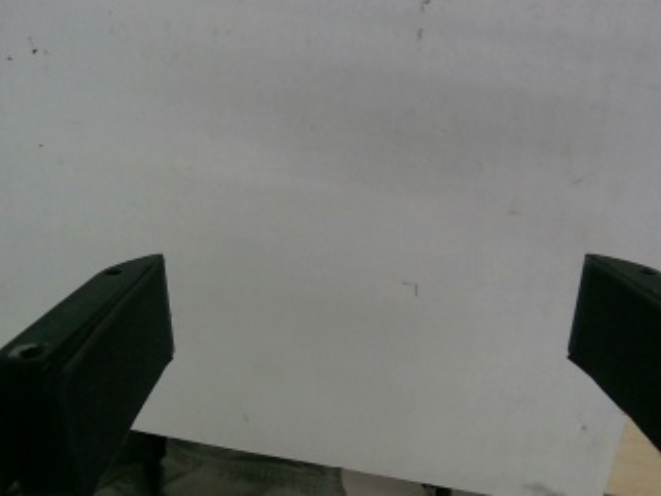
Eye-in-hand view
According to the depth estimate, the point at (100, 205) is 213 mm from the camera.
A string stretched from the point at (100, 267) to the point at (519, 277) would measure 197 mm.
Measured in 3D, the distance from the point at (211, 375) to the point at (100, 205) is 99 mm.
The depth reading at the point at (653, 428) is 77 mm.
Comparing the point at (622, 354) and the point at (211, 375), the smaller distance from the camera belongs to the point at (622, 354).
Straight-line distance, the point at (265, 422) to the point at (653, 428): 183 mm.
